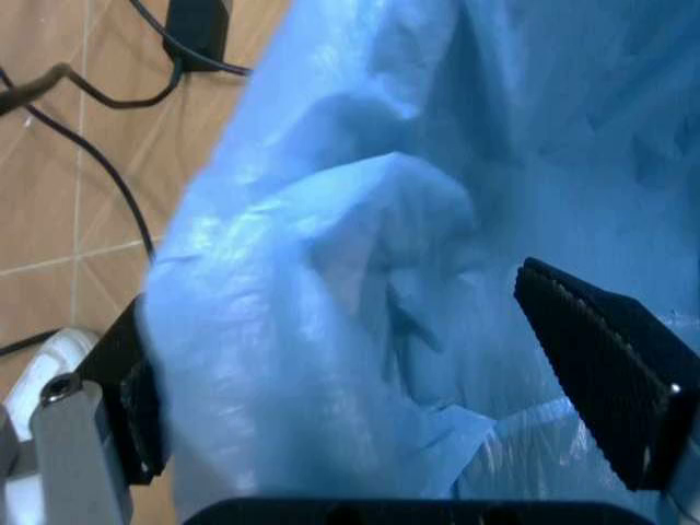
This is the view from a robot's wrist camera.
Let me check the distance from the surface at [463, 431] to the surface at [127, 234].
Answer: approx 0.33 m
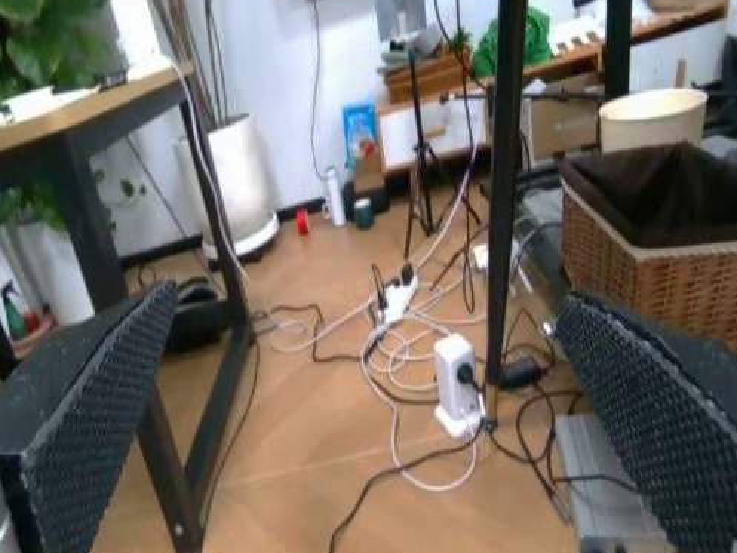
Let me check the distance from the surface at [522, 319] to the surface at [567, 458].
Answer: approx 0.49 m
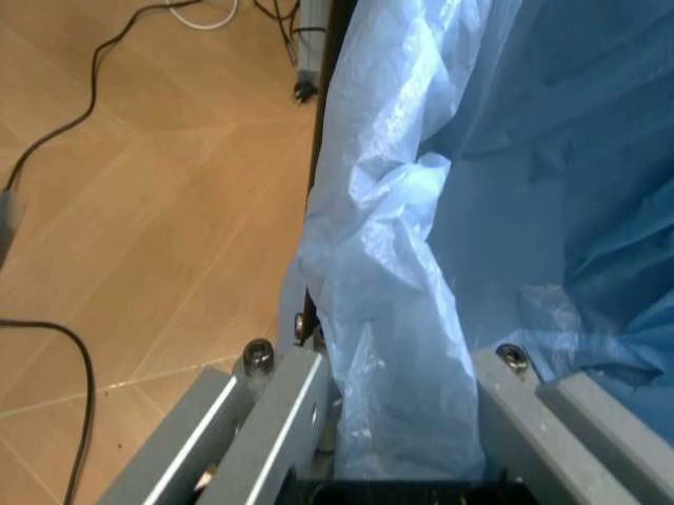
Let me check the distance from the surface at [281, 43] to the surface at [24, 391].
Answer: approx 0.74 m
